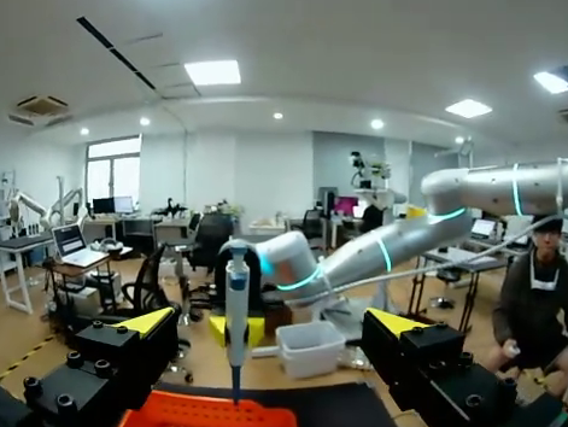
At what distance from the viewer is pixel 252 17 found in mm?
1610

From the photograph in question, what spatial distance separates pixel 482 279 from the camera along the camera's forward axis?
3.051m

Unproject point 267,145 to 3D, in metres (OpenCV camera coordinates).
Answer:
(-0.335, -1.394, 5.110)

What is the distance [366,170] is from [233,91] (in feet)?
7.233

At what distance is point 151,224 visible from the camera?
460.1 cm

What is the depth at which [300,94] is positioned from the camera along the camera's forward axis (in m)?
3.397

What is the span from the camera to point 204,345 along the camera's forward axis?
185.2 centimetres

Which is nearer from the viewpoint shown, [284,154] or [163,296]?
[163,296]

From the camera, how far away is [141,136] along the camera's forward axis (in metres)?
4.758

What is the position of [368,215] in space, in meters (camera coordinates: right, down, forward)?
(1.449, 0.028, 4.234)

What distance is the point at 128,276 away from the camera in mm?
3142

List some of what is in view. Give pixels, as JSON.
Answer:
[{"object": "pipette", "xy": [238, 309]}]

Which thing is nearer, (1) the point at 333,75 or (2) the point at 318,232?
(1) the point at 333,75

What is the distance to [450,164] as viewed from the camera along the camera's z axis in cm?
554.5

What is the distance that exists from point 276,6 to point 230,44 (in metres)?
0.709

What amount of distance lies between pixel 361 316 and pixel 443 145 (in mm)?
5449

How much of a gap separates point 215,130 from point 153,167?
4.968 feet

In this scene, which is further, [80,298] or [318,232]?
[318,232]
